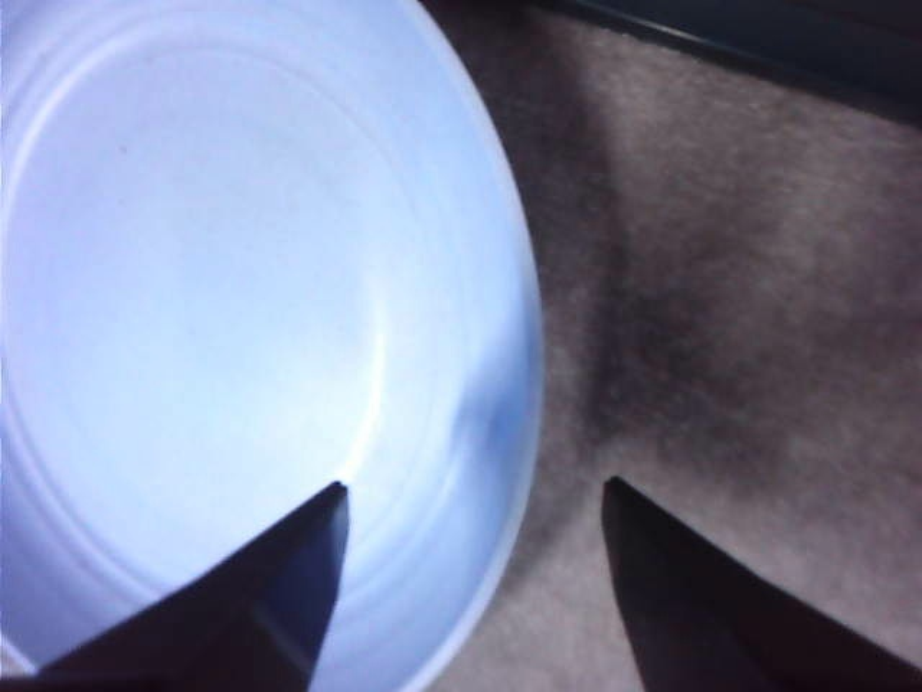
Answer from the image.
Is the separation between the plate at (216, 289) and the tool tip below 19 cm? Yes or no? Yes
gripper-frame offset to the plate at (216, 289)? Left by 6.4 cm / up by 2.7 cm / forward by 5.1 cm
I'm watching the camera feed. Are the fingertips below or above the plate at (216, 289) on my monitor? Below
